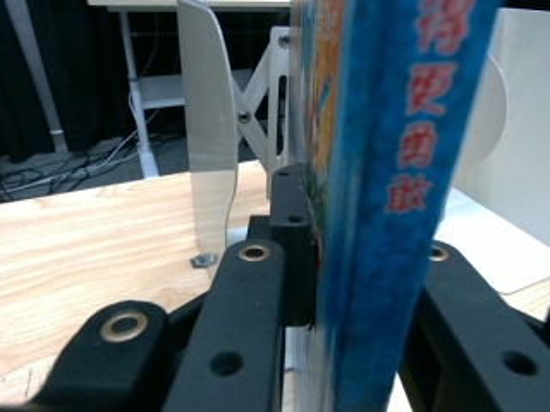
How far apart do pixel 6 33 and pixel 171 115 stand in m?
0.797

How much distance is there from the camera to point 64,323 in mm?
235

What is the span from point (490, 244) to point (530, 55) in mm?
156

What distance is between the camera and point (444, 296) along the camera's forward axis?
0.209 feet

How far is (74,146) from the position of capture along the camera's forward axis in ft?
6.426

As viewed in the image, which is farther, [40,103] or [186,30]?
[40,103]

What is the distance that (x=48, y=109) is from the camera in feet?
6.237

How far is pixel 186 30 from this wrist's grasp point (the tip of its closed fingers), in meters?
0.173

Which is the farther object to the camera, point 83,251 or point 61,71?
point 61,71

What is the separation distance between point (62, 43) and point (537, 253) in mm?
2031

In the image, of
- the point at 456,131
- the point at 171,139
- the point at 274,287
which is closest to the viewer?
the point at 456,131

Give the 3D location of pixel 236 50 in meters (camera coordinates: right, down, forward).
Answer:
(-0.201, -0.820, 1.978)

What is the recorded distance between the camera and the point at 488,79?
0.786 ft

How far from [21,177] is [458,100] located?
2046 millimetres

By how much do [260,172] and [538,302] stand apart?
277 millimetres

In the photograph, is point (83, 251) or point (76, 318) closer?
point (76, 318)

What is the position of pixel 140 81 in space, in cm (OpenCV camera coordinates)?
(-65.4, -60.7, 185.1)

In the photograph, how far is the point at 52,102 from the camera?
188.6cm

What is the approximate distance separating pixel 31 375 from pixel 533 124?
1.266 feet

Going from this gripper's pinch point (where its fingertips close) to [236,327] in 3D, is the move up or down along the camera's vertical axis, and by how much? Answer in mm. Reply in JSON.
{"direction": "down", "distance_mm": 17}

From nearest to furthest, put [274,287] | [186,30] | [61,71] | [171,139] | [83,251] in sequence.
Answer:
[274,287] < [186,30] < [83,251] < [61,71] < [171,139]

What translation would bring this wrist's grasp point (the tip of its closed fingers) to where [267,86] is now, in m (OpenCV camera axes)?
(-0.021, -0.089, 0.162)

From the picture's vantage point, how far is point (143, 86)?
1835 millimetres

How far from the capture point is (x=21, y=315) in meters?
0.241

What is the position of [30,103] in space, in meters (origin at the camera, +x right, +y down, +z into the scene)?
(-1.150, -0.482, 1.812)

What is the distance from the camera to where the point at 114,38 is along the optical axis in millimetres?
1867

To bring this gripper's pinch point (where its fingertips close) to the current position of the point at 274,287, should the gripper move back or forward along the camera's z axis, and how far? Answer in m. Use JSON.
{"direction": "back", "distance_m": 0.044}
